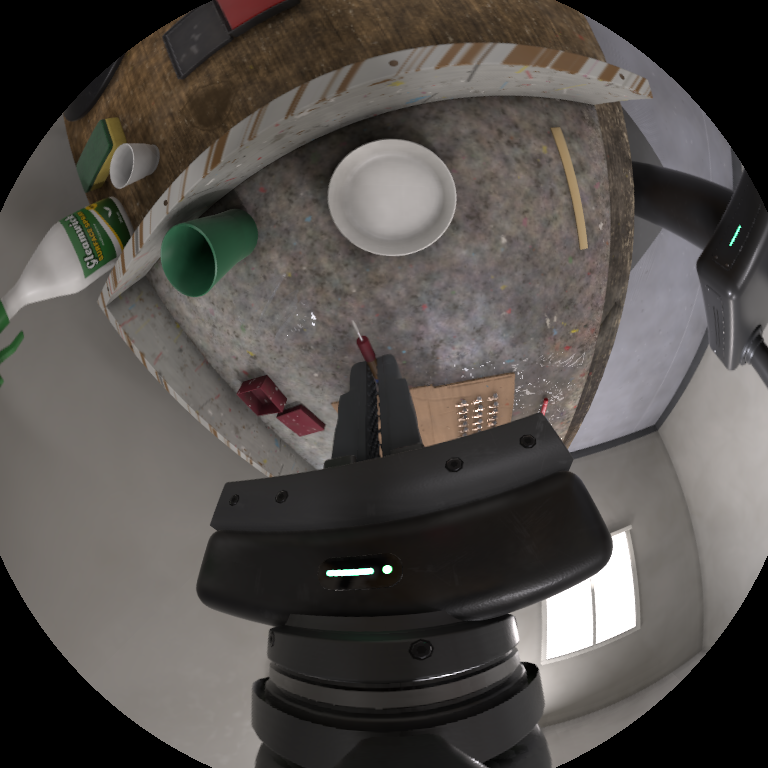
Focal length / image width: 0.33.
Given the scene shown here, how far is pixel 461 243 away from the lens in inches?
7.08

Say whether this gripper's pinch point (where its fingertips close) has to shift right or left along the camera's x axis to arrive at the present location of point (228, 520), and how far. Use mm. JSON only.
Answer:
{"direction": "left", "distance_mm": 45}

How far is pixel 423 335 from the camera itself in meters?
0.250

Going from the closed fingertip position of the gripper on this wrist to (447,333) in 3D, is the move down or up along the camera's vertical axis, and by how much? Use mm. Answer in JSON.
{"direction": "up", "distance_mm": 43}

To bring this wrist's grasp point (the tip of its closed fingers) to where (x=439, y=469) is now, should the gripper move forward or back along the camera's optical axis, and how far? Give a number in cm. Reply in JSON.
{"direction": "back", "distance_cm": 9.4}

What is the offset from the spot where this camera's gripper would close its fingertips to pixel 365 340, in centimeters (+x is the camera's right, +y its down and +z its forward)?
(-0.5, -1.5, -2.4)

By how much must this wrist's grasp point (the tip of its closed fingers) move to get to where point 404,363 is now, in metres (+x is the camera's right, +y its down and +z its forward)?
(0.027, -0.015, 0.125)

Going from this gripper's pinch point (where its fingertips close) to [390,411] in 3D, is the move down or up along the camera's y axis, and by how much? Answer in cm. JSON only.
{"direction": "down", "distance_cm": 1.9}

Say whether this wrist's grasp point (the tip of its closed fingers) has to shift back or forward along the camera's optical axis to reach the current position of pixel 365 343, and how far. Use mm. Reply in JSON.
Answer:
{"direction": "back", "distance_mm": 25}

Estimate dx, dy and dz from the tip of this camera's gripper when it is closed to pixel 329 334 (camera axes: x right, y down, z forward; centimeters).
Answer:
(-5.2, -4.4, 10.3)

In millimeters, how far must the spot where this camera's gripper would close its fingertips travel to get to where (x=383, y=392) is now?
39

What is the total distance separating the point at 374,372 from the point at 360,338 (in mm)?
29

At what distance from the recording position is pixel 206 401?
0.936 feet

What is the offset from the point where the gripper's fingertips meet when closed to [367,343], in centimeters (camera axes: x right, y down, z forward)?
(-0.4, -1.4, -2.4)

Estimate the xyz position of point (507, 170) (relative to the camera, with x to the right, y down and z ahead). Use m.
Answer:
(0.094, -0.163, 0.128)

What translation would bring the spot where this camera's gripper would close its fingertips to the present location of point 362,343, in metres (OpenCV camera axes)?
(-0.007, -0.014, -0.025)

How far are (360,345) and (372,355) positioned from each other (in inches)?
0.46

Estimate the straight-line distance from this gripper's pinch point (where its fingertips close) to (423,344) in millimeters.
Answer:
119

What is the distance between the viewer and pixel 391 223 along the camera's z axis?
168 millimetres
